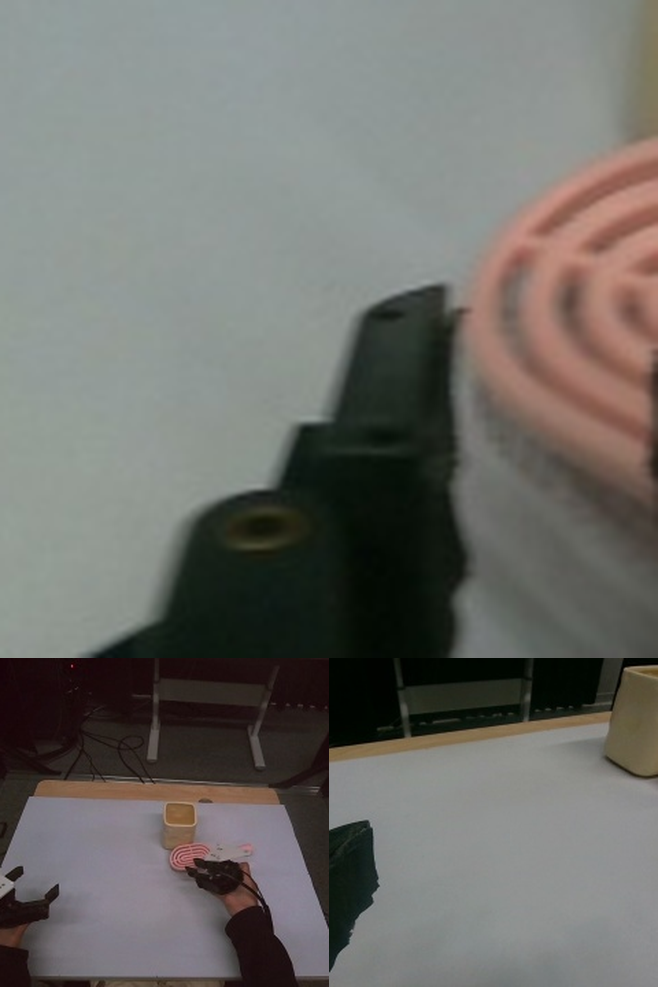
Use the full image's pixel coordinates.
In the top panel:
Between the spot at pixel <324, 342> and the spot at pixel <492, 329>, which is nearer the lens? spot at pixel <492, 329>
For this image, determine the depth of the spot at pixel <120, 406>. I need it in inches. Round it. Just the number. 7
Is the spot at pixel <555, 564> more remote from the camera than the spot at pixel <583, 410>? Yes.
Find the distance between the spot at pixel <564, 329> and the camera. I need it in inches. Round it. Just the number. 6
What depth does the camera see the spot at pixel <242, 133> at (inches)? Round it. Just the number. 9
